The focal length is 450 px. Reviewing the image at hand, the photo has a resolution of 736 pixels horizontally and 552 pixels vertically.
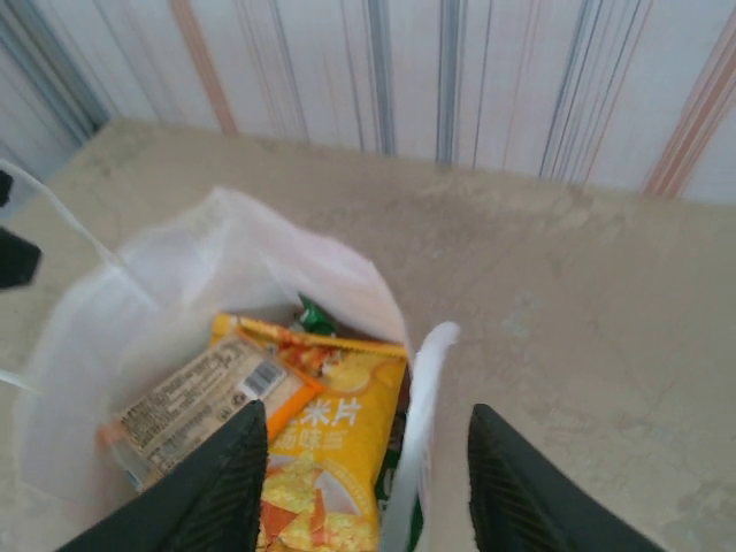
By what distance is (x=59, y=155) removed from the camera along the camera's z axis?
784mm

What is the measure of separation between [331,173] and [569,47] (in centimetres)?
33.0

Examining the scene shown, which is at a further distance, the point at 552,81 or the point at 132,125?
the point at 132,125

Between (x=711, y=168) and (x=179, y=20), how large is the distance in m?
0.676

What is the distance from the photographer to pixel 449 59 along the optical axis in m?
0.511

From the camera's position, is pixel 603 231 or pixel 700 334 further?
pixel 603 231

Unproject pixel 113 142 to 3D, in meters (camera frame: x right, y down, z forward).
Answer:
(-0.423, -0.220, 0.755)

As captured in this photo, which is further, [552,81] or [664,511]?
[552,81]

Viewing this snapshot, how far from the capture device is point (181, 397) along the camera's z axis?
25.5 centimetres

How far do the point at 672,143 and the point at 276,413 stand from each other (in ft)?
1.679

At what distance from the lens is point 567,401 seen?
421mm

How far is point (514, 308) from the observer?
485 mm

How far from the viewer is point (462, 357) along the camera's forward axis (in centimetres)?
46.0

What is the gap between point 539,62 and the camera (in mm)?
480

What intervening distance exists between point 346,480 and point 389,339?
0.097 meters

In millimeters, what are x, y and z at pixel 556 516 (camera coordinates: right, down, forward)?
(26, 33, 62)

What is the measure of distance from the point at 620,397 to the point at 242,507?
1.421 feet

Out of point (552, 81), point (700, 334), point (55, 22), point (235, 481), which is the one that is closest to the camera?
point (235, 481)

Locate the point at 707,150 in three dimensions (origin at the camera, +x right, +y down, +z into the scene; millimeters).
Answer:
(374, -134, 490)

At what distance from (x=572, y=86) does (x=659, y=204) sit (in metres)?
0.186

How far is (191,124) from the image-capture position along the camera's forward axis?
0.750 meters

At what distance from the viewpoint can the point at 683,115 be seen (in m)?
0.471

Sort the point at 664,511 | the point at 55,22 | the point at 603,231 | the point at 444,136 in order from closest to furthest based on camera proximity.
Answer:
the point at 664,511 < the point at 603,231 < the point at 444,136 < the point at 55,22
